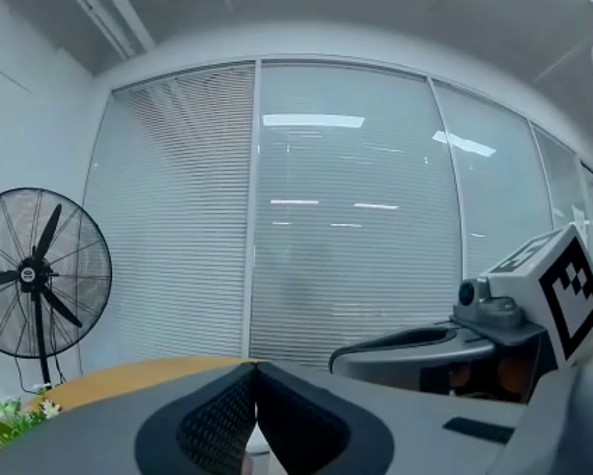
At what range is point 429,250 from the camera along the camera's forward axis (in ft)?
3.16

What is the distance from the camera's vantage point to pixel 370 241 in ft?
3.12

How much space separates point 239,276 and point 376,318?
2.092 feet

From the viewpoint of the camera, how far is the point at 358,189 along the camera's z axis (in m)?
0.99

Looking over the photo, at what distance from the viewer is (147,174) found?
0.96 m

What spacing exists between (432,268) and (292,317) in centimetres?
69.4

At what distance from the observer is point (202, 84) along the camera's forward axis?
3.507ft

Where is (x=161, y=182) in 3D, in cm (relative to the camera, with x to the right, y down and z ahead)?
(-68.5, -30.5, 95.1)

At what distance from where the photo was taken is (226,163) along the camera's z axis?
38.67 inches

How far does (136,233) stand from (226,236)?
0.50 metres

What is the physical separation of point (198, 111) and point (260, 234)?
0.81 m

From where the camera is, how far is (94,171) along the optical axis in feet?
3.12

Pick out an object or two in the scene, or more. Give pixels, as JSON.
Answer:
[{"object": "fan", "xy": [32, 275]}]

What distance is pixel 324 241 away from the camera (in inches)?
37.00

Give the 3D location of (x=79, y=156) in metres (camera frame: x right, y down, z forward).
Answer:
(-1.400, -0.609, 0.927)
